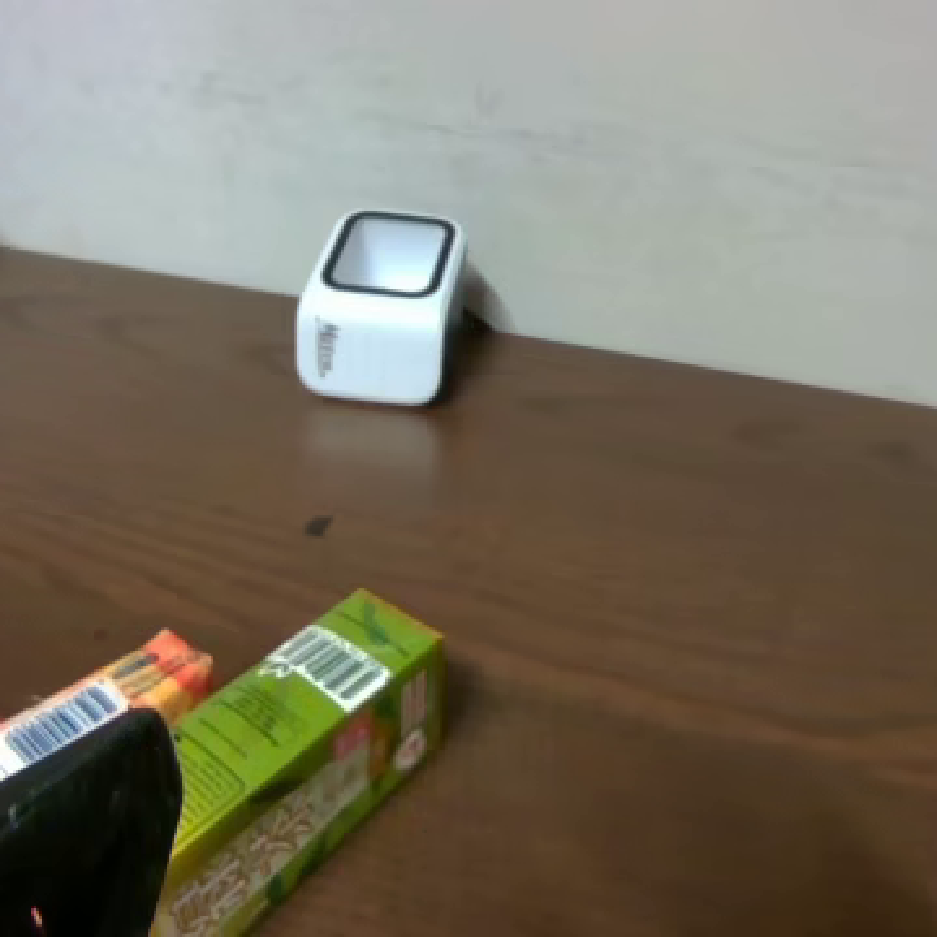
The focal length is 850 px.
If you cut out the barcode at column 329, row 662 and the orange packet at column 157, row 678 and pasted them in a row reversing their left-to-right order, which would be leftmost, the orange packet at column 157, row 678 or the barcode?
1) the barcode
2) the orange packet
1
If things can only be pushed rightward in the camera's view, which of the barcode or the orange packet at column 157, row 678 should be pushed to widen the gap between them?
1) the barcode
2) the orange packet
1
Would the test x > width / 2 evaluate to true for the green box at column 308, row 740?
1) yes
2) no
2
